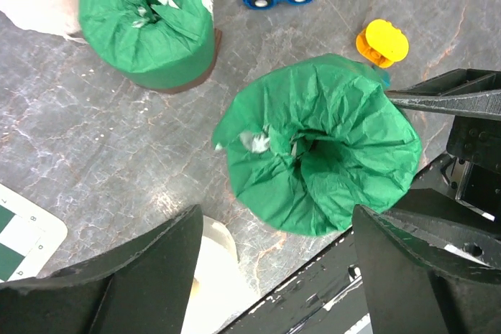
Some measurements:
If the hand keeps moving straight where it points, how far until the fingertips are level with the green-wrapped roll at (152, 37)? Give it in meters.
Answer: 0.183 meters.
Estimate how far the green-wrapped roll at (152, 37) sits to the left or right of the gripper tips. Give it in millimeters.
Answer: Left: 110 millimeters.
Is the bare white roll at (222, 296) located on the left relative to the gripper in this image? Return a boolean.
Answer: True
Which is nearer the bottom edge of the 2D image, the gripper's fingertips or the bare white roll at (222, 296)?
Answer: The bare white roll at (222, 296).
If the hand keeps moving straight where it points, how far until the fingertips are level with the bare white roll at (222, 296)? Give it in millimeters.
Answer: 23 millimeters.
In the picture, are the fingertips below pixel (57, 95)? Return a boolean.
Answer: True.
